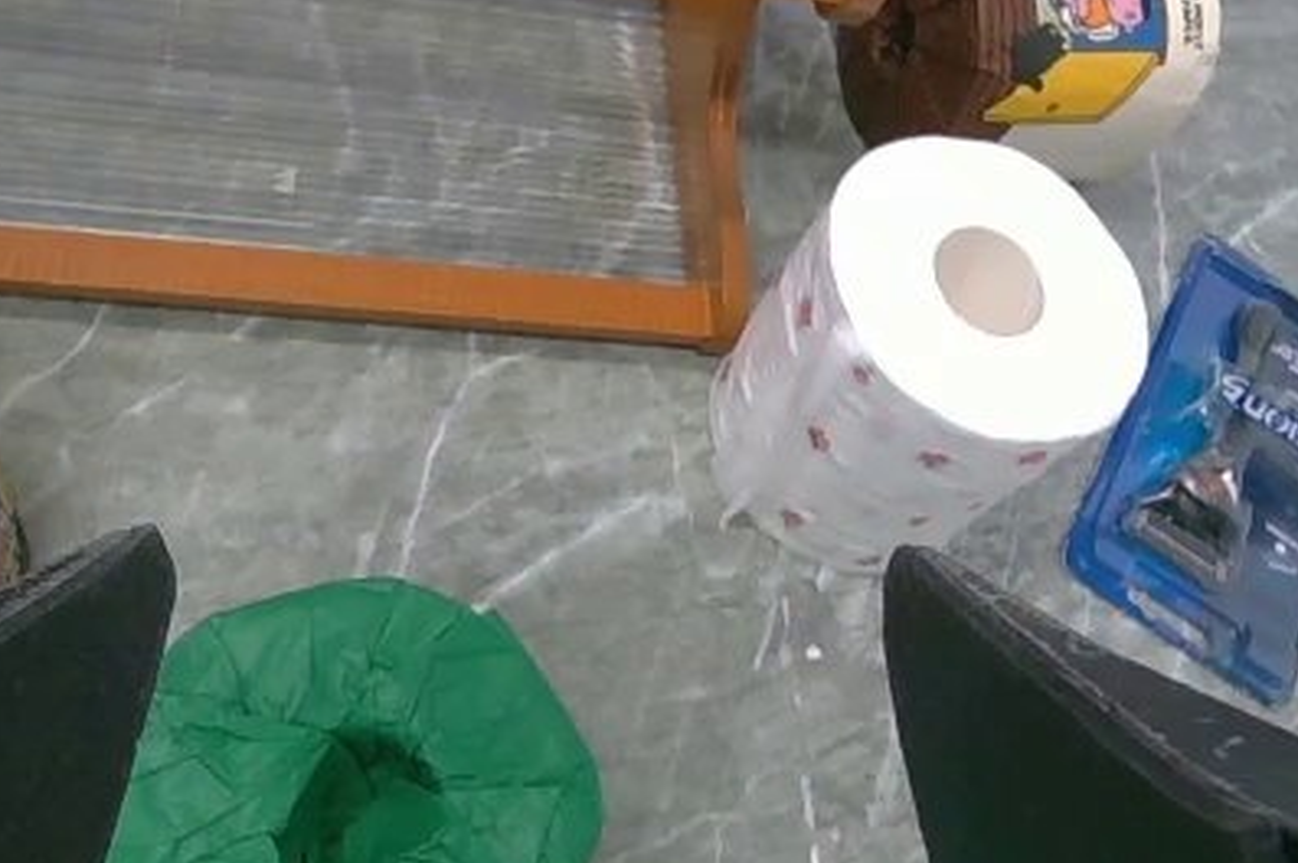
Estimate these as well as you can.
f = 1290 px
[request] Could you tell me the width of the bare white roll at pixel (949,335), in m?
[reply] 0.098
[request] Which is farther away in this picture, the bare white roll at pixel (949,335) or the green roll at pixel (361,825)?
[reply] bare white roll
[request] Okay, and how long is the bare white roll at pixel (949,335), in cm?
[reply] 15.0
